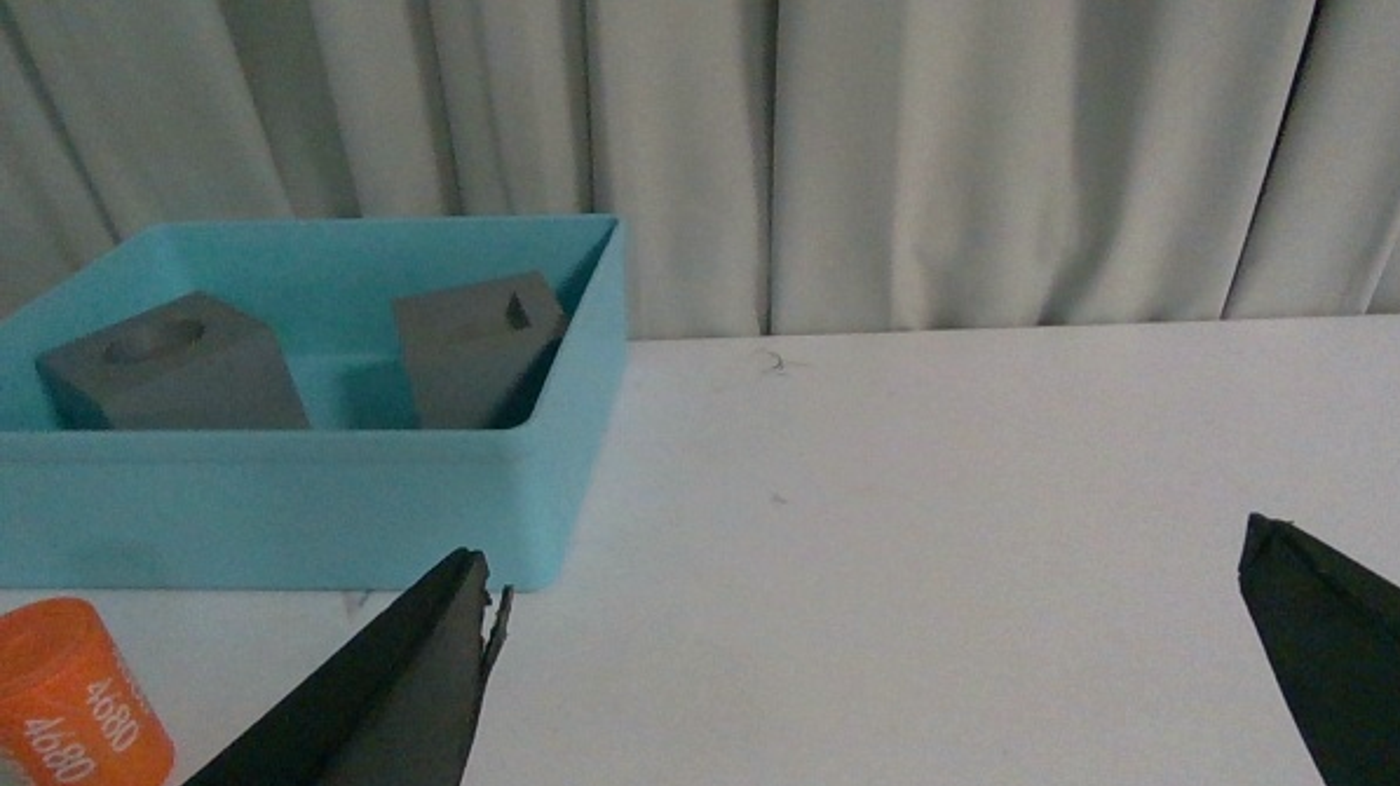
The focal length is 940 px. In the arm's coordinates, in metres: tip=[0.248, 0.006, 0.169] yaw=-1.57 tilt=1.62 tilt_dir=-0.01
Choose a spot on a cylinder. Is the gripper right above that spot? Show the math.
Cylinder: at (69, 712)
Going straight down, the gripper lands: below the image
Offset right in the image ≈ -0.255 m
Offset up in the image ≈ 0.151 m
Image right, in the arm's axes = (cos(yaw), sin(yaw)) = (cos(-1.57), sin(-1.57)) = (0.001, -1.000)
Image up, in the arm's axes = (-sin(yaw), cos(yaw)) = (1.000, 0.001)
Move = offset right × image right + offset up × image up = -0.255 × (0.001, -1.000) + 0.151 × (1.000, 0.001) = (0.151, 0.255) m
New position = tip + move = (0.248, 0.006) + (0.151, 0.255) = (0.399, 0.261) m
Distance to move = √(0.151² + 0.255²) = 0.296 m
Lined up (within 0.02 m)? 0.296 ≥ 0.02, so no
